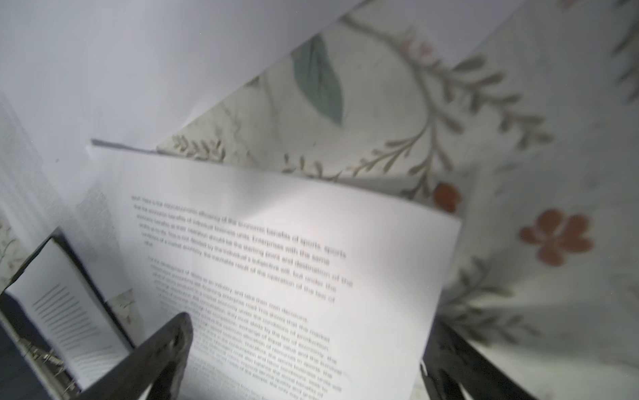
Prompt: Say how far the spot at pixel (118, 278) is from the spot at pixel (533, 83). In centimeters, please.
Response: Straight line: 28 centimeters.

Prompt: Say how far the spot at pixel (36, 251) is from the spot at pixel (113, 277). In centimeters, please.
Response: Straight line: 13 centimeters.

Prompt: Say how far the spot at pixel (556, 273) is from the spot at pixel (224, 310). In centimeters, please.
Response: Straight line: 16 centimeters.

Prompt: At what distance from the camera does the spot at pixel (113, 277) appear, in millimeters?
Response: Roughly 193 millimeters.

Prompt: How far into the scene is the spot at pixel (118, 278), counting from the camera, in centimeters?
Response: Depth: 19 centimeters.

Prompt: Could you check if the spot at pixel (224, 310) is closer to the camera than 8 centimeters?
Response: no

